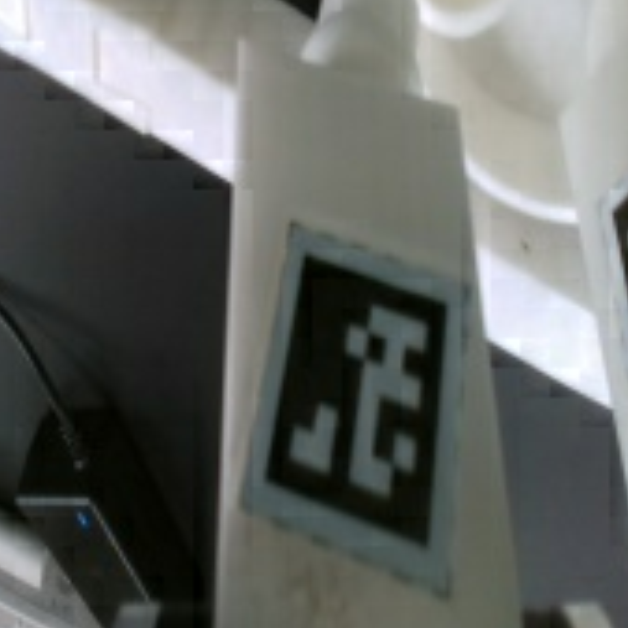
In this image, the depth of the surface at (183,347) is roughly 0.271 metres.
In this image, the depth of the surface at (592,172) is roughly 0.130 metres.
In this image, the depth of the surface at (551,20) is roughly 0.156 metres.
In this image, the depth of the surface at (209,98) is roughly 0.163 metres.
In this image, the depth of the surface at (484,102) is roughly 0.161 metres.
